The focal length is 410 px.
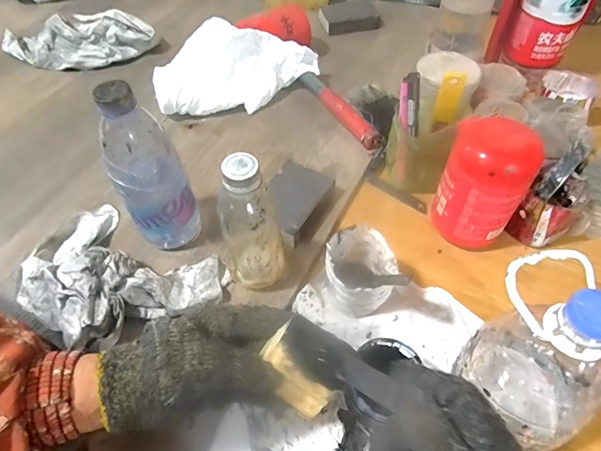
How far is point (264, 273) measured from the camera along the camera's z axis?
0.413 m

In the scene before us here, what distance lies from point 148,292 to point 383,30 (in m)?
0.652

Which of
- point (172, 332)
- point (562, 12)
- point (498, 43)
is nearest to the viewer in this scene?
point (172, 332)

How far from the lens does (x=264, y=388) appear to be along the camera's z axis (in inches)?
11.19

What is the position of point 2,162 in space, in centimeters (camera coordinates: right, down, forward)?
(-41.2, -8.7, 56.7)

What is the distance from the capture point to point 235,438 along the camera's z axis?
0.364 metres

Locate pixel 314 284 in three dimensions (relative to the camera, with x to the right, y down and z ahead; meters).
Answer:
(0.016, 0.065, 0.452)

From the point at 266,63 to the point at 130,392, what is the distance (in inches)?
19.86

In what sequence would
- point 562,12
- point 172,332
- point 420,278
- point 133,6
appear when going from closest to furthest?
point 172,332, point 420,278, point 562,12, point 133,6

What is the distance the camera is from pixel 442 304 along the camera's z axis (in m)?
0.421

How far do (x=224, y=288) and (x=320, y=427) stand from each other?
0.553 ft

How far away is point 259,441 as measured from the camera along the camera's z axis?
0.364 metres

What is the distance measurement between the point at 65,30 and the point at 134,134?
19.38 inches

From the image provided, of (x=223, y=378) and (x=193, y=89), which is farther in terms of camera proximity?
(x=193, y=89)

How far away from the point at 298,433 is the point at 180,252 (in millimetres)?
231

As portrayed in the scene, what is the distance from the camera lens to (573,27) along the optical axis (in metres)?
0.588

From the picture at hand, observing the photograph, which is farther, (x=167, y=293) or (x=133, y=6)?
(x=133, y=6)

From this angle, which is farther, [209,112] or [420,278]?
[209,112]

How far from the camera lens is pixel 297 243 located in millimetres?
478

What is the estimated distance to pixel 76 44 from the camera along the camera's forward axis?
0.698 metres

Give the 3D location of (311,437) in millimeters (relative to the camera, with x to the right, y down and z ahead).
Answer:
(9, 189, 364)

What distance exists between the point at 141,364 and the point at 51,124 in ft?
1.671

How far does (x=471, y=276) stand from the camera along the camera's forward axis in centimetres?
45.4
